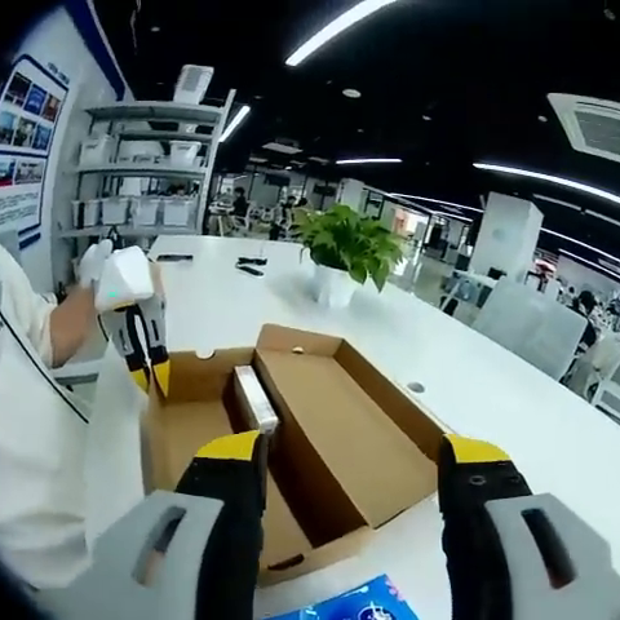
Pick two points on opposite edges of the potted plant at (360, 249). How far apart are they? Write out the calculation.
Physical span: about 26.9 cm
Opposite edges: (316, 262), (400, 239)
Span in pixels = sqrt((400 - 316)^2 + (262 - 239)^2) = 87 px
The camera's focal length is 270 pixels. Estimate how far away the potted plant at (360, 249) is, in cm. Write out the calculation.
Distance = focal length * physical span / span in pixels = 270 * 26.9 / 87 = 83.5 cm
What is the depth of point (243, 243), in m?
1.628
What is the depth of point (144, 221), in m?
1.924
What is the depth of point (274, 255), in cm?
147.3
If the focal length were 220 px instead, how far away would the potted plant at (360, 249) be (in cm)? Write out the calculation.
Distance = focal length * physical span / span in pixels = 220 * 26.9 / 87 = 68.0 cm
